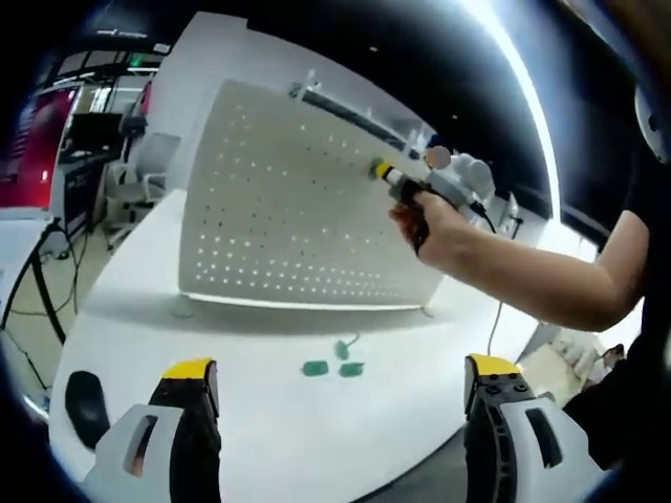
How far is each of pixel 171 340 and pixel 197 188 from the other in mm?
231

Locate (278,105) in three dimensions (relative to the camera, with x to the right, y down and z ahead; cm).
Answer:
(-8.8, -22.0, 26.2)

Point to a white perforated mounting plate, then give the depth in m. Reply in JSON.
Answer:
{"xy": [282, 199], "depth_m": 0.340}

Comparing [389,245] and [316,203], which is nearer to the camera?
[316,203]

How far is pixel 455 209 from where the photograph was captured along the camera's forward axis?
24.6 centimetres

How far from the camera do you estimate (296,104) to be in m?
0.272

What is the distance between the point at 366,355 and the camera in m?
0.406

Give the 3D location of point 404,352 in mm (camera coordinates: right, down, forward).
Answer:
(146, 216, 454)

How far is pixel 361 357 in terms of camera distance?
0.395 meters

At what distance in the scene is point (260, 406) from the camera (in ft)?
0.756

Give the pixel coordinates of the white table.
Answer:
[136,283]

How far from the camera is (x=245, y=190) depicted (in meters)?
0.307

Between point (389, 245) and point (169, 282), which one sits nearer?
point (169, 282)

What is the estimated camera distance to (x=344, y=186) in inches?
14.77

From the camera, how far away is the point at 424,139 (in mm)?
2695

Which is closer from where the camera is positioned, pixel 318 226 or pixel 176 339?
pixel 176 339

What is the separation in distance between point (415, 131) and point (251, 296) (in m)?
3.052

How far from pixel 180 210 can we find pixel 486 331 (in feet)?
4.178

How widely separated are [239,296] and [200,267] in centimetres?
9.5
